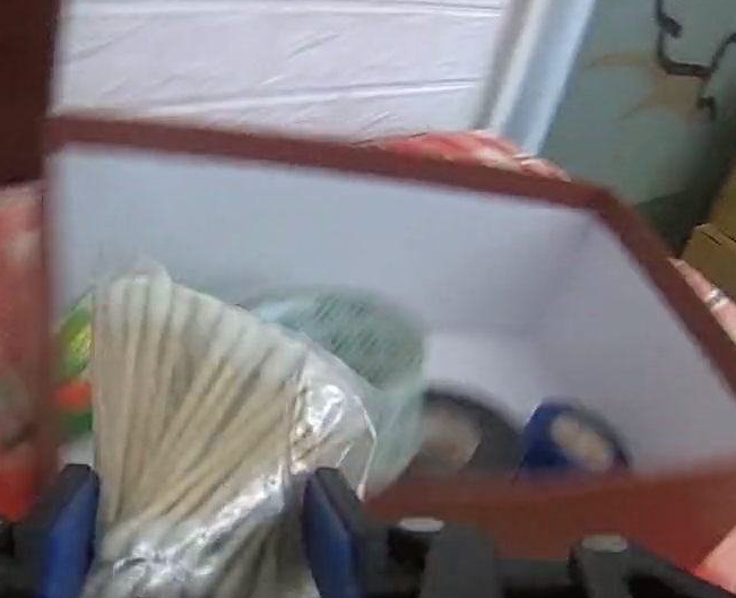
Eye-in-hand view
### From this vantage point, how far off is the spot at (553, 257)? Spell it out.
Forty-four centimetres.

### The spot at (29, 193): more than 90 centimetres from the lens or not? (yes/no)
No.

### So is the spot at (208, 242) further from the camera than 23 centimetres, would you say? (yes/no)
Yes.

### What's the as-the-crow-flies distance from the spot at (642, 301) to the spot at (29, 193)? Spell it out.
Thirty-three centimetres.

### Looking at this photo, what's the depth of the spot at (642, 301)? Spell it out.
Forty centimetres.

